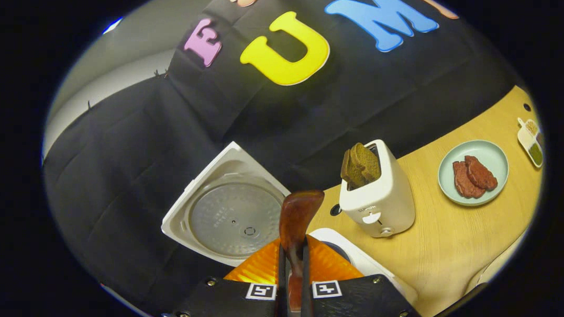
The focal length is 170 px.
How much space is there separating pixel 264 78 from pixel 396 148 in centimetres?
60.0

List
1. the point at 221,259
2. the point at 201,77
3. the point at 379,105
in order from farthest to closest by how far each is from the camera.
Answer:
the point at 201,77 > the point at 379,105 > the point at 221,259

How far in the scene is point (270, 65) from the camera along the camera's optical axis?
561 millimetres

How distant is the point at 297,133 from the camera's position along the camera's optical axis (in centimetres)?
69.0

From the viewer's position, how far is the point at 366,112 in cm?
51.9

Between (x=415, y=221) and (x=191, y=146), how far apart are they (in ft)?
4.03

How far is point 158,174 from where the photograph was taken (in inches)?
38.42

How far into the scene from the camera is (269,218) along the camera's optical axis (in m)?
0.29

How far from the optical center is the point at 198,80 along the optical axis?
0.74m

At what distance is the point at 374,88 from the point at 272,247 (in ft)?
1.90

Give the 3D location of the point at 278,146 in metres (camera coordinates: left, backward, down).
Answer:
(0.017, -0.762, -0.063)

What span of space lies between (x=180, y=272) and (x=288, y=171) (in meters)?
0.94

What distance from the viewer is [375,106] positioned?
49.4 cm

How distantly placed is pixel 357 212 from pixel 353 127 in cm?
39.9

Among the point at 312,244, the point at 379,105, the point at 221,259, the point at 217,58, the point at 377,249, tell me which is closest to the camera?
the point at 312,244

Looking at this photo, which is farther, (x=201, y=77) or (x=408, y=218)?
(x=201, y=77)

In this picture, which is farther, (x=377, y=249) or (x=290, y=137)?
(x=290, y=137)

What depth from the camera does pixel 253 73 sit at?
608mm

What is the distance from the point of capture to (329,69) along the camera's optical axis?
48.7cm

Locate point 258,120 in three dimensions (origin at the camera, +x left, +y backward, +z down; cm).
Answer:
(10.2, -72.1, -18.9)

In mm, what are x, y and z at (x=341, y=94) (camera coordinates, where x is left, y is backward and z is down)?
(-203, -526, -255)

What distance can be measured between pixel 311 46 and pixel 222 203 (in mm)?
596

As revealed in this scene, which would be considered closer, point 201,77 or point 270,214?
point 270,214
